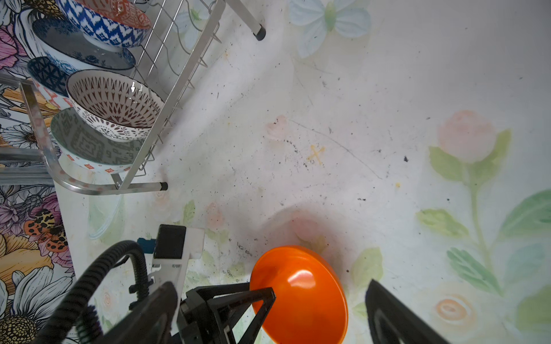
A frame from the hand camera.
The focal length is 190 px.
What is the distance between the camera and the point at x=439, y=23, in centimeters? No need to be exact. roughly 19 centimeters
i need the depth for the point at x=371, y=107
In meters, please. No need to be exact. roughly 0.22 meters
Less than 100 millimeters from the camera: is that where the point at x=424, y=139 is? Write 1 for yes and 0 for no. 0
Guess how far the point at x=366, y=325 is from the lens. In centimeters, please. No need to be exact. roughly 23 centimeters
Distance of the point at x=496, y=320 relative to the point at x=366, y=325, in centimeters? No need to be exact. roughly 12 centimeters
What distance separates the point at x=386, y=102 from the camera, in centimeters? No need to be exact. roughly 21 centimeters
